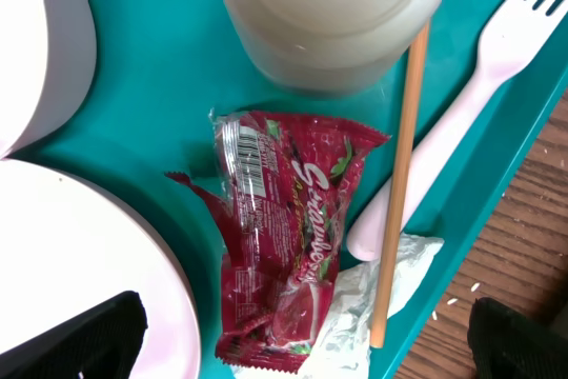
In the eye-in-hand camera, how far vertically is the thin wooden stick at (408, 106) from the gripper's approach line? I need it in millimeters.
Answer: up: 39 millimetres
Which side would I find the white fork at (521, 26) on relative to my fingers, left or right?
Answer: right
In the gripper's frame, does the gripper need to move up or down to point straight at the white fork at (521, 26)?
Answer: up
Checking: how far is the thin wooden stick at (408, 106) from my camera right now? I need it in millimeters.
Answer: 150 millimetres
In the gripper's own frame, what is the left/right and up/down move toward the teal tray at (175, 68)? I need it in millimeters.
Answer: left: 62 millimetres, up: 53 millimetres
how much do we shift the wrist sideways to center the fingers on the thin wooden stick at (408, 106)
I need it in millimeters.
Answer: right: 45 millimetres
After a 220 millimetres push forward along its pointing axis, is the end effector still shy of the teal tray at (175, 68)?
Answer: no
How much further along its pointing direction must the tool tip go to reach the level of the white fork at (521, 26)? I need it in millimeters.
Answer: 91 millimetres
